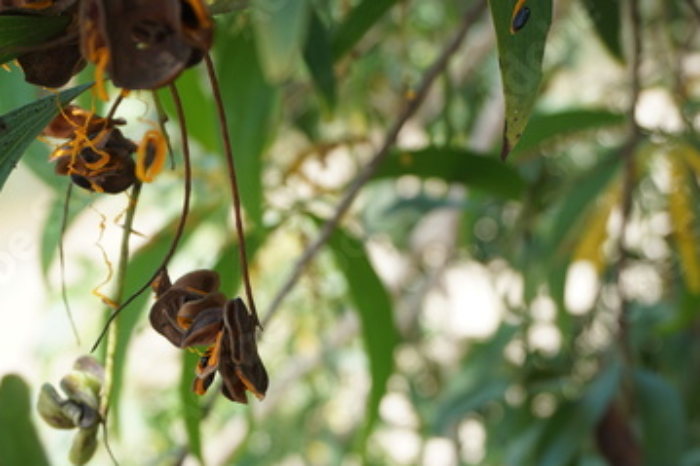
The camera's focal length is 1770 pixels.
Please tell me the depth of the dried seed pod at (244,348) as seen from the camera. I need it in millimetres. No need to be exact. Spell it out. Four hundred seventy-one millimetres
